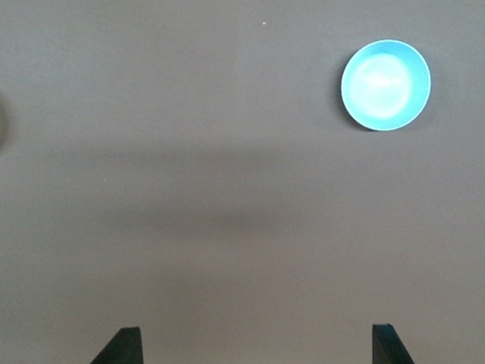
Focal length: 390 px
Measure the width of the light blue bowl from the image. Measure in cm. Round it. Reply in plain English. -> Probably around 12 centimeters.
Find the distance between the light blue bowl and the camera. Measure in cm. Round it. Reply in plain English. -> About 56 centimeters from the camera.
